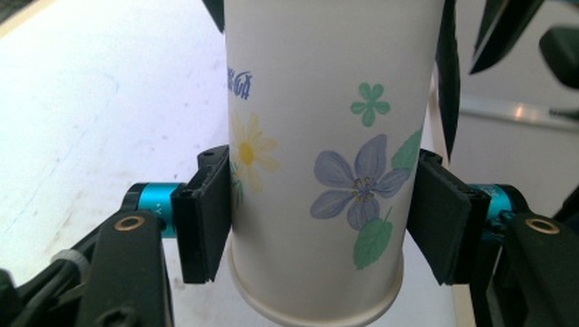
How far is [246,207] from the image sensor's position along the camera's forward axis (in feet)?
0.267

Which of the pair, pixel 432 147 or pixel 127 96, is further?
pixel 127 96

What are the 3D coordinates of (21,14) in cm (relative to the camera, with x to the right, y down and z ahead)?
(-36.7, -20.4, 40.4)

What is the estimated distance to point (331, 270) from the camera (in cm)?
7.7

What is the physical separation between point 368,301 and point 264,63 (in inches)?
2.77

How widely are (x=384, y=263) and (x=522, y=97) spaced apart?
135.5 centimetres

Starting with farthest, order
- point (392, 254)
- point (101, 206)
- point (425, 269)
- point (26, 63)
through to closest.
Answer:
point (26, 63), point (101, 206), point (425, 269), point (392, 254)

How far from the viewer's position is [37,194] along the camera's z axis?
22.6cm

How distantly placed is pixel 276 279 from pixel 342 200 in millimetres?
30

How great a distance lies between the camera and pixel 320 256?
0.248 ft

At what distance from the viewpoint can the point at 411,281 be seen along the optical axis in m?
0.180

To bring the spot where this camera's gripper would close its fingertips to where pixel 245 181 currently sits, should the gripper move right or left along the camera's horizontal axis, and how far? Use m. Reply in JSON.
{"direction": "left", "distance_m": 0.021}

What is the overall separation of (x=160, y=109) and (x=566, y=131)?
128.4cm

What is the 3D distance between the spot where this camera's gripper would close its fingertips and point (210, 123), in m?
0.177

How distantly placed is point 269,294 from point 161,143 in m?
0.205

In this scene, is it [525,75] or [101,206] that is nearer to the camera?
[101,206]

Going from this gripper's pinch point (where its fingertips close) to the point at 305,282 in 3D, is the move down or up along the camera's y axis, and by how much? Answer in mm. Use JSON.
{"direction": "down", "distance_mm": 24}

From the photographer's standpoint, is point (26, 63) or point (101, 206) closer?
point (101, 206)

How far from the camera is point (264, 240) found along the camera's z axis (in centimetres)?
8.0

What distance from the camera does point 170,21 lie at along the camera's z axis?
379 mm

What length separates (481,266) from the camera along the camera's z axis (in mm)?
75

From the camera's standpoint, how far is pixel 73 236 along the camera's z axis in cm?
20.4

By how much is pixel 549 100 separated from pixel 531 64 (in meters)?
0.210

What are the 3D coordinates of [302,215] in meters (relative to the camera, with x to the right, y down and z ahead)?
(0.003, 0.013, 0.073)

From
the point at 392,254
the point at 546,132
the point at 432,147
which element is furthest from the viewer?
the point at 546,132

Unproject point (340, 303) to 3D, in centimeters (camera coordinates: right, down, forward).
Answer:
(1.4, 3.8, 8.0)

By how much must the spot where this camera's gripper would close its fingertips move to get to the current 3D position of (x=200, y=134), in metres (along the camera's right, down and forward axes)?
(-0.088, -0.033, 0.145)
